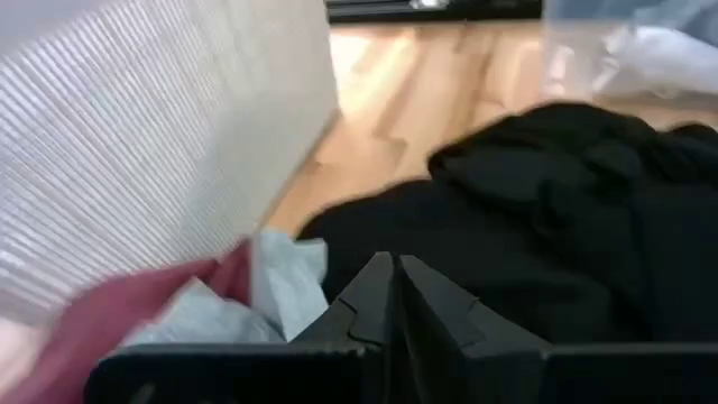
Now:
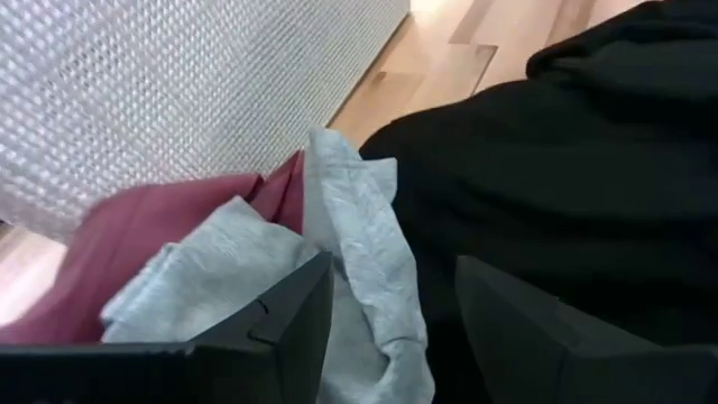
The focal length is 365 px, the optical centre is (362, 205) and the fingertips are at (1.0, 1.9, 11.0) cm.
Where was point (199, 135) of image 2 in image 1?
[164, 230]
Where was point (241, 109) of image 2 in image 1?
[200, 206]
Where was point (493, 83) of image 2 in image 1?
[403, 175]
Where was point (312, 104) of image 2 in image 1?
[258, 194]
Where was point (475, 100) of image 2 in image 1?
[385, 191]
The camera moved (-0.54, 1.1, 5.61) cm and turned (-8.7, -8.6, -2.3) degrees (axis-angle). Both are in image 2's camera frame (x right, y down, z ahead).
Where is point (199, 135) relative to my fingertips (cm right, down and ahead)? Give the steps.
In image 1: (164, 230)
Lens distortion: small
With the camera's turn undone = (164, 230) rotated by (8.7, 8.6, 2.3) degrees = (230, 168)
Disparity in y = 168 - 135 = 33 px
Pixels from centre = 168 - 205 = -37 px
Depth = (focal length * move down - pixels from centre * move ahead) / disparity = (365 * 1.1 - (-37) * 5.61) / 33 = (401.5 - (-207.57)) / 33 = 609.07 / 33 = 18.5 cm
Right of the camera = (x - centre x) * depth / focal length = (199 - 362) * 18.5 / 365 = -8.3 cm
Down from the camera = (y - centre y) * depth / focal length = (135 - 205) * 18.5 / 365 = -3.5 cm
From the fingertips = (right, down, depth) - fingertips = (-8.3, -3.5, 18.5) - (1.0, 1.9, 11.0) = (-9.3, -5.4, 7.5) cm
Between the fingers? no
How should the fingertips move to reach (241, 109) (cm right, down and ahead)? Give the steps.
In image 1: (200, 206)
Lens distortion: small
With the camera's turn undone = (200, 206) rotated by (8.7, 8.6, 2.3) degrees = (262, 146)
Disparity in y = 146 - 109 = 37 px
Pixels from centre = 146 - 205 = -59 px
Depth = (focal length * move down - pixels from centre * move ahead) / disparity = (365 * 1.1 - (-59) * 5.61) / 37 = (401.5 - (-330.99)) / 37 = 732.49 / 37 = 19.8 cm
Right of the camera = (x - centre x) * depth / focal length = (241 - 362) * 19.8 / 365 = -6.6 cm
Down from the camera = (y - centre y) * depth / focal length = (109 - 205) * 19.8 / 365 = -5.2 cm
From the fingertips = (right, down, depth) - fingertips = (-6.6, -5.2, 19.8) - (1.0, 1.9, 11.0) = (-7.6, -7.1, 8.8) cm
Between the fingers? no
